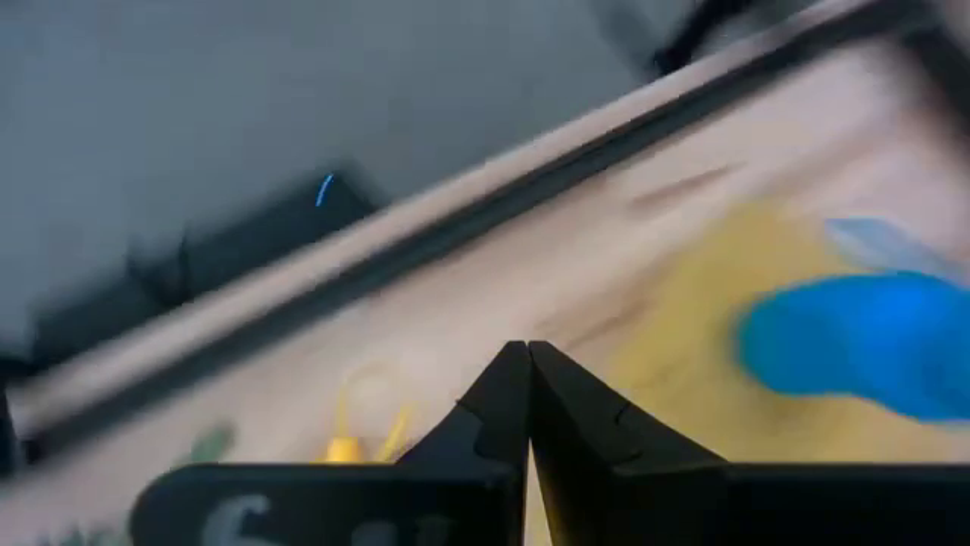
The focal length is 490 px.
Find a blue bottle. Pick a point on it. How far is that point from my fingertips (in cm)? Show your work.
Where the fingertips would meet: at (533, 363), depth ≈ 11.0 cm
Blue bottle: at (857, 334), depth ≈ 23.7 cm
Ahead = object depth − fingertip depth = 23.7 − 11.0 = 12.7 cm
Right of the fingertips ≈ 17.0 cm
Down from the fingertips ≈ 0.9 cm
Total distance = √(ahead² + right² + down²) = √(12.7² + 17.0² + 0.9²) = 21.2 cm
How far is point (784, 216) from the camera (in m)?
0.366
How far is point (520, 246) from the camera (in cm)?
33.6
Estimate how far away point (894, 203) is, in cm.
37.9
